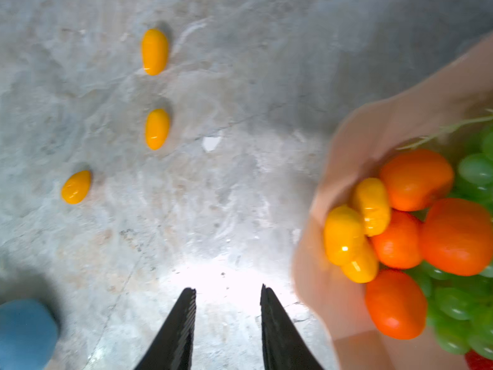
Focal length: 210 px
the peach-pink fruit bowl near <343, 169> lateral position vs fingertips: 8 cm right
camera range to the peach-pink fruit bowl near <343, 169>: 15 cm
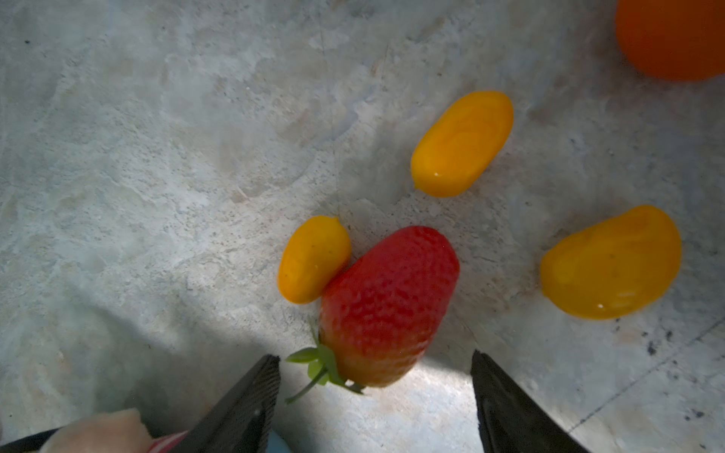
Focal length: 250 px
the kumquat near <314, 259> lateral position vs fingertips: 2 cm left
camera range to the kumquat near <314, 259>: 9 cm
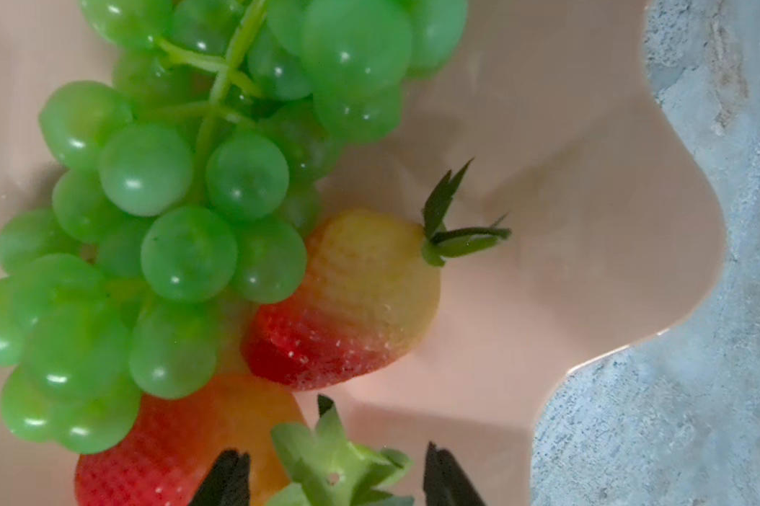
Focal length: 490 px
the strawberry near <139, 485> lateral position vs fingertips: 4 cm left
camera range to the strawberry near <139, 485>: 11 cm
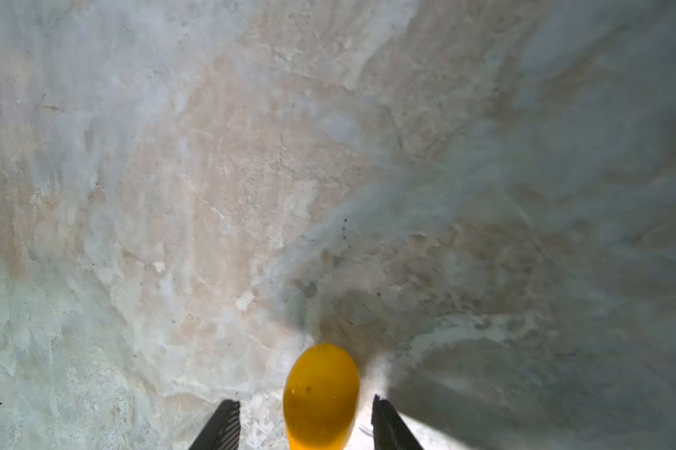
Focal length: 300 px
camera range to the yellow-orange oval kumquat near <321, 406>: 9 cm
